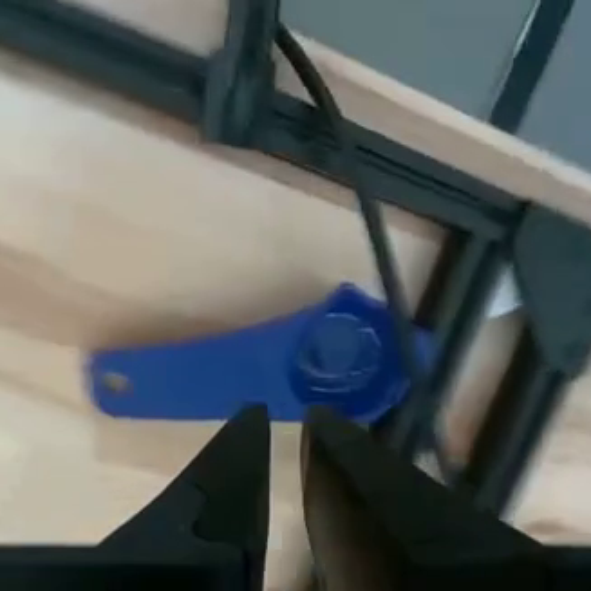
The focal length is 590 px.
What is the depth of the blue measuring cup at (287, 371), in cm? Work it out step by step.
Actual size ≈ 11.6 cm
Endpoints: (122, 417), (394, 342)
Size in pixels = √((394 - 122)² + (417 - 342)²) = 282 px
Depth = focal length · actual size / size in pixels = 590 · 11.6 / 282 = 24.3 cm
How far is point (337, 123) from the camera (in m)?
0.213
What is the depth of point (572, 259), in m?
0.244
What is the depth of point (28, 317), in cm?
22.4
